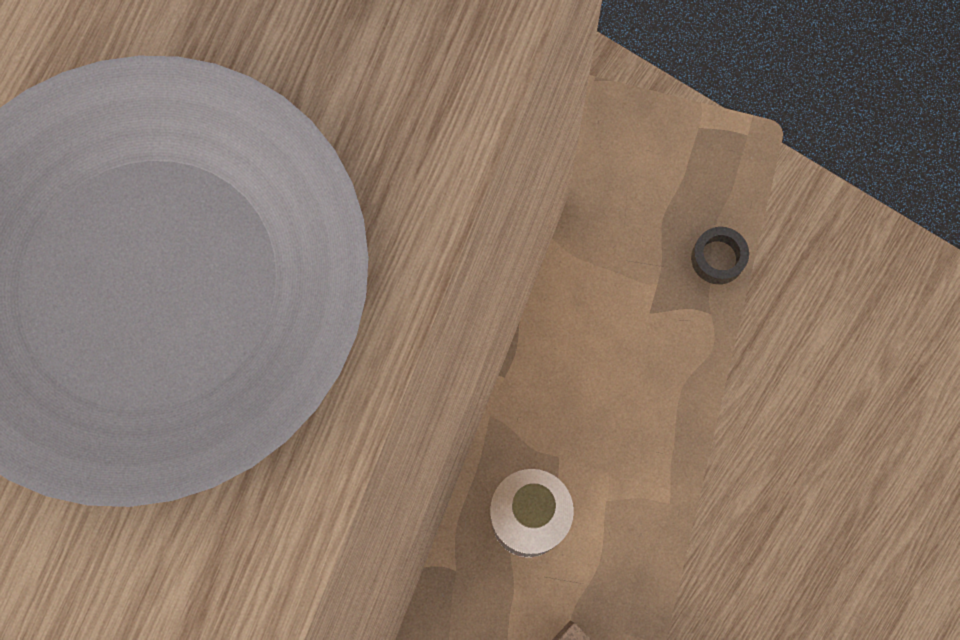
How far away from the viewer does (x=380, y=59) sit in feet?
1.67

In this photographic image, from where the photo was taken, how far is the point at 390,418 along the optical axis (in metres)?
0.47

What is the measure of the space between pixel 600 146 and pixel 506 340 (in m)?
0.22

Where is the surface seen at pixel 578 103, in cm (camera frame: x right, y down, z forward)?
(6.8, -14.9, 77.1)

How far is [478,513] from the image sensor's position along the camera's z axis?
945mm

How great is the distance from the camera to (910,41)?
174.5cm

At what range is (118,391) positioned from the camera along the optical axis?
47.0 cm

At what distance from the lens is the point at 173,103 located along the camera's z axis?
1.605 ft

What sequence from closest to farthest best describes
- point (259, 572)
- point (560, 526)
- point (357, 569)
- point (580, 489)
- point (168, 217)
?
1. point (259, 572)
2. point (168, 217)
3. point (357, 569)
4. point (560, 526)
5. point (580, 489)

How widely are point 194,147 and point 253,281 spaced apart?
0.07 metres

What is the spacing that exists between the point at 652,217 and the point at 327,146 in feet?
1.87

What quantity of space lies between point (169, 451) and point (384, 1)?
0.734 feet

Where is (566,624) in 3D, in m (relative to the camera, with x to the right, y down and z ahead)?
(0.071, 0.250, 0.920)

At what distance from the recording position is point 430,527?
855mm

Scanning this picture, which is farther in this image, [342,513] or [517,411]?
[517,411]

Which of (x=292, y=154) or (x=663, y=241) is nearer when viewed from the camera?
(x=292, y=154)

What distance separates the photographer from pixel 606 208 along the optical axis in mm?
1005
